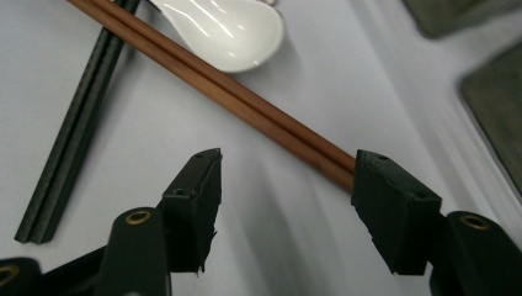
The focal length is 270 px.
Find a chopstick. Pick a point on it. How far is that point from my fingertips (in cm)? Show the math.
Where the fingertips would meet: pixel (281, 163), depth ≈ 11.2 cm
Chopstick: pixel (46, 207), depth ≈ 12.0 cm
Forward = object depth − fingertip depth = 12.0 − 11.2 = 0.8 cm
Right of the fingertips ≈ -10.6 cm
Down from the fingertips ≈ 2.0 cm
Straight-line distance = √(forward² + right² + down²) = √(0.8² + (-10.6)² + 2.0²) = 10.8 cm
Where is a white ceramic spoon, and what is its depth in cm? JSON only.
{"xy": [230, 30], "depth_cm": 13.3}
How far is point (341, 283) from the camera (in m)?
0.120
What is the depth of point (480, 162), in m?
0.136
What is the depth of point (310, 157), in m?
0.128
